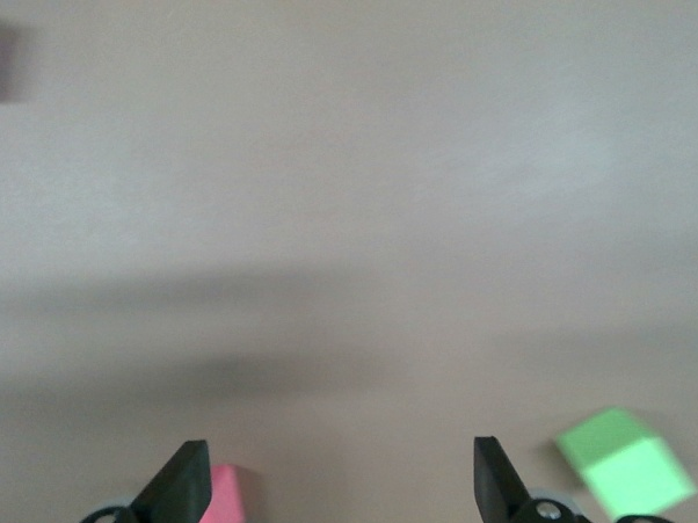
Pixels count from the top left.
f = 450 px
[request] Is the green cube at column 627, row 466 still farther away than 83 mm along the line the tool tip is pointing? (yes/no)
[reply] yes
[request] how much sideways and how much vertical for the gripper to target the green cube at column 627, row 466
A rough figure will do. Tell me briefly.
[reply] The move is 212 mm to the right and 107 mm down.
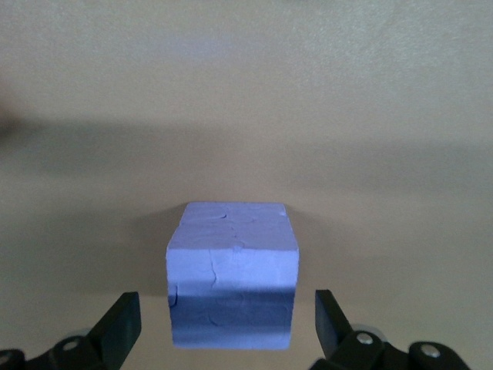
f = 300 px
[request] how much sideways and how much vertical for the gripper to target the indigo-purple block at column 233, row 253
A rough figure will do. Tell me briefly.
[reply] The move is 4 mm to the right and 35 mm up.
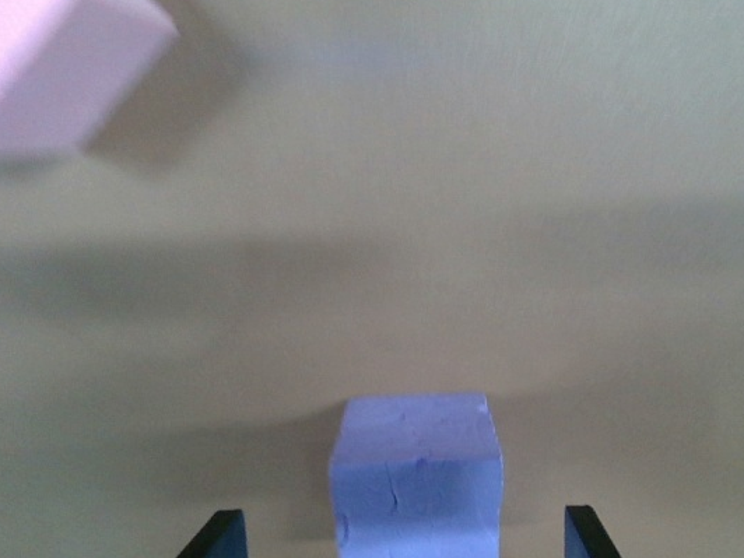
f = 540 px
[request] how much sideways and how much vertical for the gripper to target the purple block at column 74, row 41
A rough figure will do. Tell me briefly.
[reply] The move is 88 mm to the left and 135 mm up.
